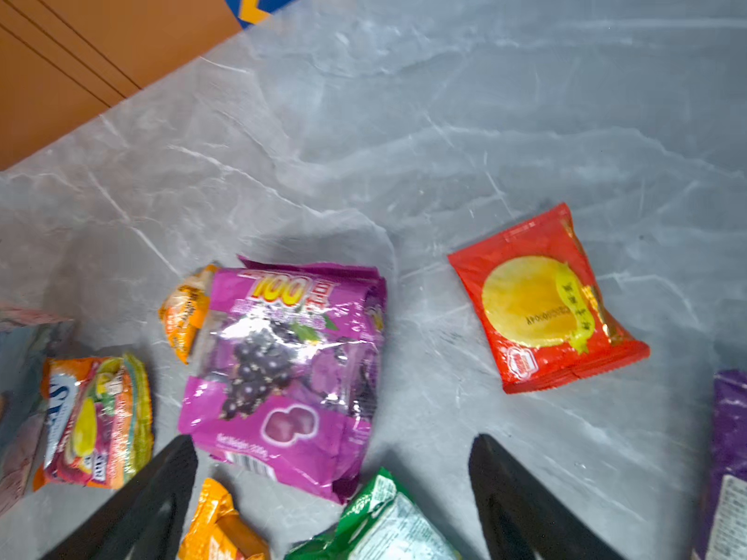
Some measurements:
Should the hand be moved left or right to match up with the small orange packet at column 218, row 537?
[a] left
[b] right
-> [a] left
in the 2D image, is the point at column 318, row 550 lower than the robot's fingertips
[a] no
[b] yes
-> [b] yes
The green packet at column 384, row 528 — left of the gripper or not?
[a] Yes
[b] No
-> [b] No
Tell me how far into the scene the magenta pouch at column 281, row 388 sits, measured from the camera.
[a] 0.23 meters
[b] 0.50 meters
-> [a] 0.23 meters
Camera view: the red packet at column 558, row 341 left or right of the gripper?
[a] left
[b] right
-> [b] right
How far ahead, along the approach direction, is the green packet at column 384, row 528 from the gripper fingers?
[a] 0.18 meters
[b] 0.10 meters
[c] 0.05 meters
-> [c] 0.05 meters
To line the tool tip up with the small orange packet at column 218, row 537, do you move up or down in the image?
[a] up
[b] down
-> [b] down
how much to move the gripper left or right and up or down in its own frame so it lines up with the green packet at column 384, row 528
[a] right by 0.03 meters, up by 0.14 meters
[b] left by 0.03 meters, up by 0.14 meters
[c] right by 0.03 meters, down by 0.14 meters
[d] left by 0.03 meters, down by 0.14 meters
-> [c] right by 0.03 meters, down by 0.14 meters
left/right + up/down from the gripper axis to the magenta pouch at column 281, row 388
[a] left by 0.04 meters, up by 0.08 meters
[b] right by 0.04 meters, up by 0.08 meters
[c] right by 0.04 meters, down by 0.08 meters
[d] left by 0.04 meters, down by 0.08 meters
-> [d] left by 0.04 meters, down by 0.08 meters
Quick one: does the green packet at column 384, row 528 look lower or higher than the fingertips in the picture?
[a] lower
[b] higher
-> [a] lower
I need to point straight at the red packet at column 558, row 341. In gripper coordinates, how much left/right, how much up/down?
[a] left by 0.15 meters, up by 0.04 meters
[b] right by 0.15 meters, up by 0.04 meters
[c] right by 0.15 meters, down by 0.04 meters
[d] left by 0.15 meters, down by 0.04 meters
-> [c] right by 0.15 meters, down by 0.04 meters
